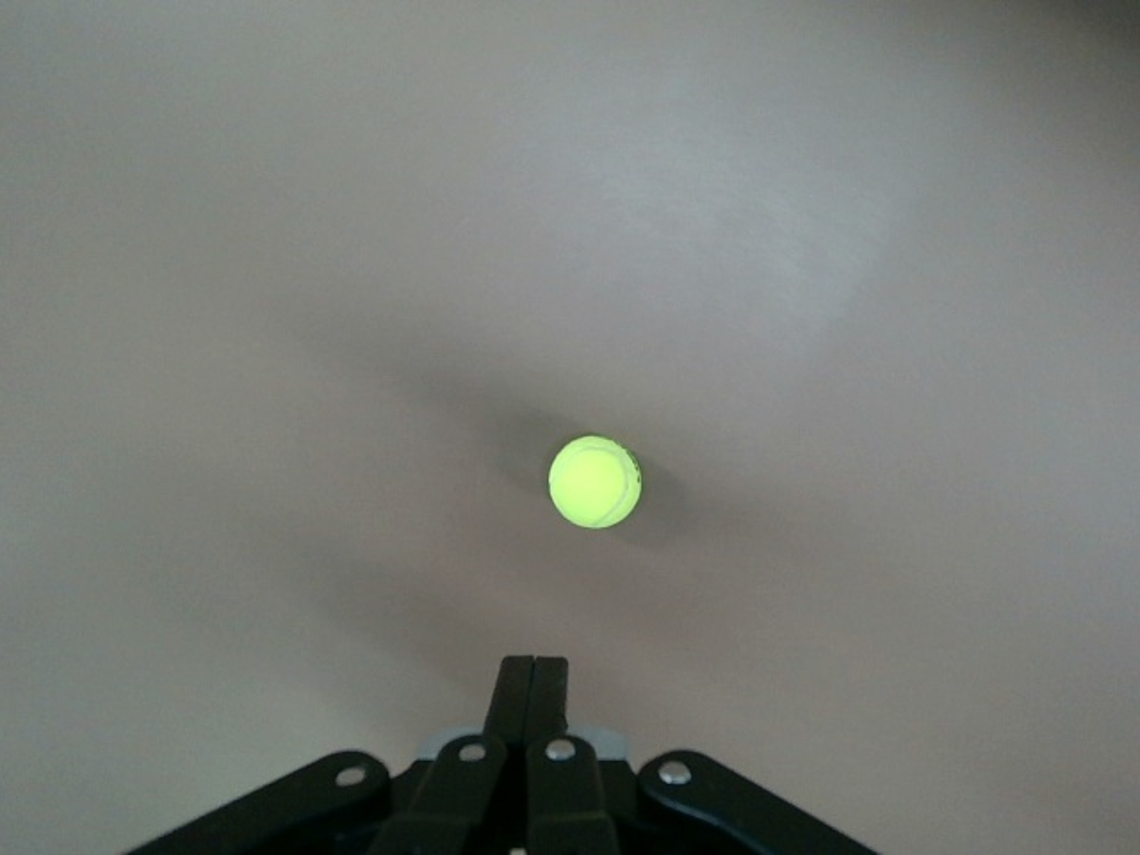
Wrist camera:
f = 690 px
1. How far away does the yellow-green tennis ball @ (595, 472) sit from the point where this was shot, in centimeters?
45.2 centimeters
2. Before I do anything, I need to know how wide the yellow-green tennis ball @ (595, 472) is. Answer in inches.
2.4 inches
